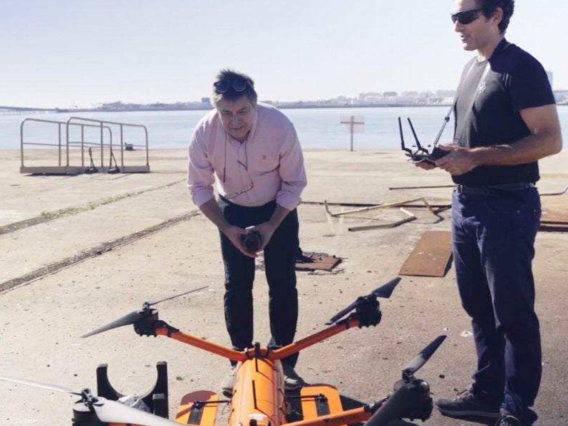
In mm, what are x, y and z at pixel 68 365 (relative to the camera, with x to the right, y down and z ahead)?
(-1386, 982, 4546)

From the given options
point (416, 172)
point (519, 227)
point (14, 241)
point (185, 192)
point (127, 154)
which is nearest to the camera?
point (519, 227)

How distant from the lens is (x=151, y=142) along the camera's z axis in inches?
1829

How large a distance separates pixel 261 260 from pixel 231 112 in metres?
3.91

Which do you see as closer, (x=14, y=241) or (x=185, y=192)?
(x=14, y=241)

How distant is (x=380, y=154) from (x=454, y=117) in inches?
802

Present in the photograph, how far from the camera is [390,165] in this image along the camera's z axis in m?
19.1

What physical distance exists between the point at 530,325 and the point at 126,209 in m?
8.54

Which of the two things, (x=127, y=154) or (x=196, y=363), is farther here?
(x=127, y=154)

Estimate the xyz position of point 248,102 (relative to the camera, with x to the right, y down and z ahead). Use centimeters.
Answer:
(-19, -58, 381)

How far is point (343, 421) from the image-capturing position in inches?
110

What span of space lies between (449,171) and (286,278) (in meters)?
1.28

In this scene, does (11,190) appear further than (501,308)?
Yes

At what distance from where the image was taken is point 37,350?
4837 millimetres

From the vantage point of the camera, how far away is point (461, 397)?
3927 millimetres

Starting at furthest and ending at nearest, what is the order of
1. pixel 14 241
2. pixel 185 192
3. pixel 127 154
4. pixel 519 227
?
pixel 127 154 → pixel 185 192 → pixel 14 241 → pixel 519 227

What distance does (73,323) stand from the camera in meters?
5.41

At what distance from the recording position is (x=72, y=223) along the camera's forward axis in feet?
32.4

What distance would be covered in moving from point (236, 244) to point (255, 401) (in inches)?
49.4

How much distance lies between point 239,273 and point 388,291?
0.87 meters

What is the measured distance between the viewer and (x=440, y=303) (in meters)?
5.97

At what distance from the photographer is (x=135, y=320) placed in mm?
3600

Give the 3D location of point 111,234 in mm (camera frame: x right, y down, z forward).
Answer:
(-2186, 275, 9037)
